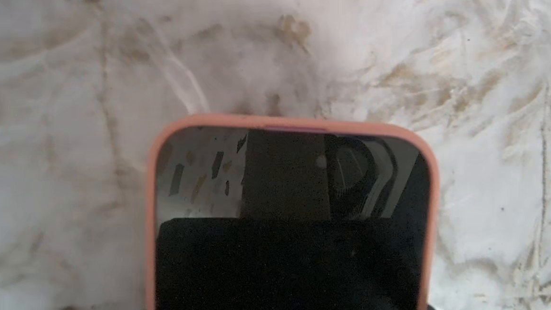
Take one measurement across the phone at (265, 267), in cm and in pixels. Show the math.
True span ≈ 7.0 cm
Endpoints: (148, 265), (428, 270)
Apparent span = √((428 - 148)² + (270 - 265)²) = 280 px
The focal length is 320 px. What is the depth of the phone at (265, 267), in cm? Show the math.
Distance from the camera = focal length × true span / apparent span = 320 × 7.0 / 280 = 8.0 cm
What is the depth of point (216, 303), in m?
0.080
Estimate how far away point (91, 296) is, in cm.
9.2
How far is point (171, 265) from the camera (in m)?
0.079
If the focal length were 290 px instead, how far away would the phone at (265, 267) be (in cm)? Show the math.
Distance from the camera = focal length × true span / apparent span = 290 × 7.0 / 280 = 7.2 cm
